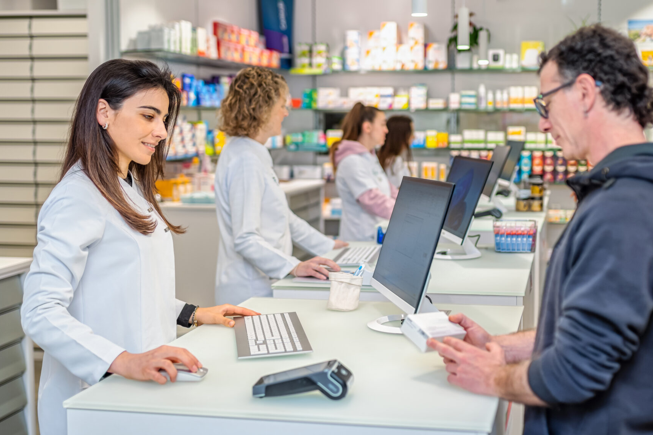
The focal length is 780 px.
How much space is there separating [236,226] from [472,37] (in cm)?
475

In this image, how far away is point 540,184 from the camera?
19.4 feet

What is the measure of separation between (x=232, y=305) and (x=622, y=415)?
1.76m

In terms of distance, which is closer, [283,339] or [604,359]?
[604,359]

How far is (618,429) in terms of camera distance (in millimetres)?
1337

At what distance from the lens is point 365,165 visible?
471 cm

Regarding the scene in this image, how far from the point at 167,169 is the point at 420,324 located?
443cm

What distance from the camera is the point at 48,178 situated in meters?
5.63

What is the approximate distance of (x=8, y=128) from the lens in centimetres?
566

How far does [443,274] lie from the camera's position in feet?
10.3

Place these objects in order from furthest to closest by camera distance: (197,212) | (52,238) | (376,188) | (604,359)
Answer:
(197,212), (376,188), (52,238), (604,359)

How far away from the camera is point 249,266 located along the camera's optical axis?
3393 mm

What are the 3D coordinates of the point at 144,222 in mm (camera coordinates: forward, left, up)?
(2017, 458, -13)

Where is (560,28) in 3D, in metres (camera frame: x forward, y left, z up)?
(7.49, -2.28, 1.85)

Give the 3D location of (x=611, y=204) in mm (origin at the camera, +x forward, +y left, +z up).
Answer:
(1284, -479, 22)

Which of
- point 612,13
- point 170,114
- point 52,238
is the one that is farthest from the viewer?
point 612,13

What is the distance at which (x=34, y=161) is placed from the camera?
5634mm

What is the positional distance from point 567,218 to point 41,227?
19.9 ft

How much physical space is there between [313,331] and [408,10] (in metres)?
6.14

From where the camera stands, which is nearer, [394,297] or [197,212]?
[394,297]

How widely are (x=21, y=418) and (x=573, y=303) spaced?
2.53 meters

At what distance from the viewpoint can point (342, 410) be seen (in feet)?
5.27
